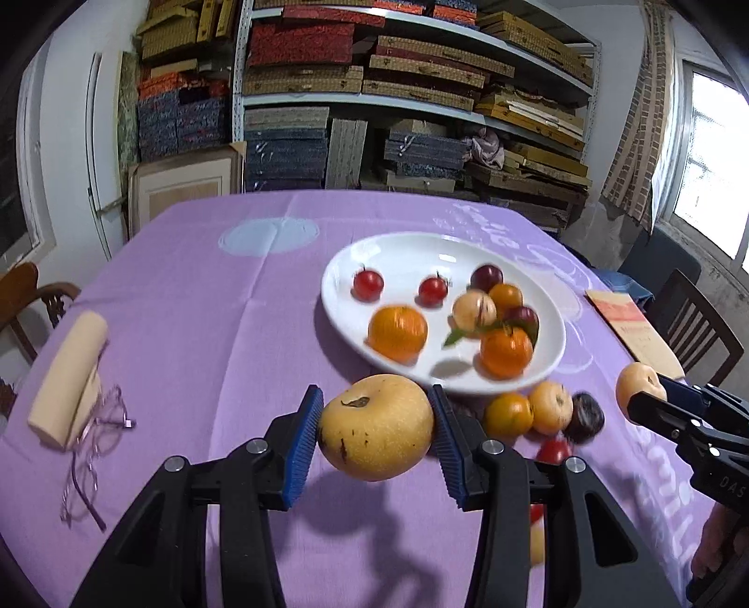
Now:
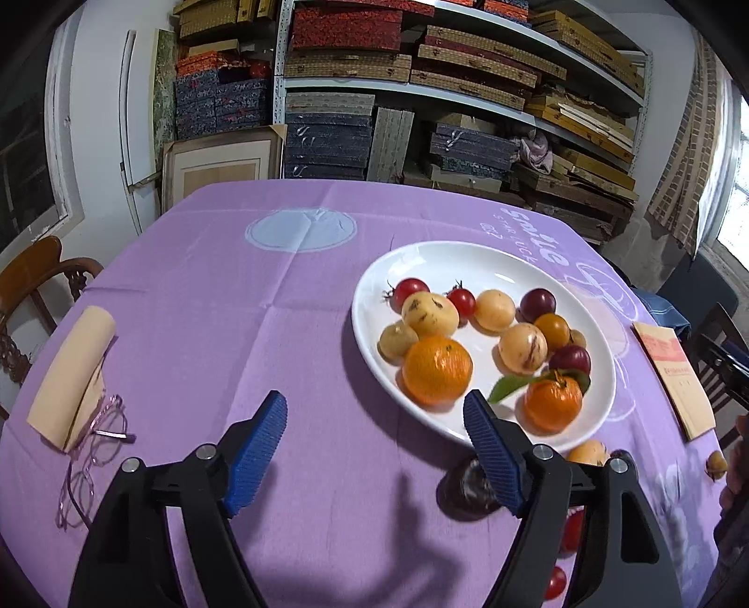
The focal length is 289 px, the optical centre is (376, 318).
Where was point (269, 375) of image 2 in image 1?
[254, 356]
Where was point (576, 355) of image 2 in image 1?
[523, 313]
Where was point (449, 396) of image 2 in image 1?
[410, 350]
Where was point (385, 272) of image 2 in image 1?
[347, 262]
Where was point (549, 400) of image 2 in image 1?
[501, 348]
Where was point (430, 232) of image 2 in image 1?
[386, 229]
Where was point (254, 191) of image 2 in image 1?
[222, 205]
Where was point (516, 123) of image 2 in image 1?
[466, 123]
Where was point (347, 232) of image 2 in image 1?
[310, 235]
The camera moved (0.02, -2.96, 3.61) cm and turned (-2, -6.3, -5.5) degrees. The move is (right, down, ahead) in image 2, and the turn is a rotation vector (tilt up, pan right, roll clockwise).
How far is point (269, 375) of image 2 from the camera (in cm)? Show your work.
Match in image 1: (254, 356)
Lens distortion: too large to triangulate
Estimated depth: about 21.1 cm
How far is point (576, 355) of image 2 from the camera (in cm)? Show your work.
Match in image 1: (523, 313)
Lens distortion: too large to triangulate
Estimated depth: about 19.5 cm
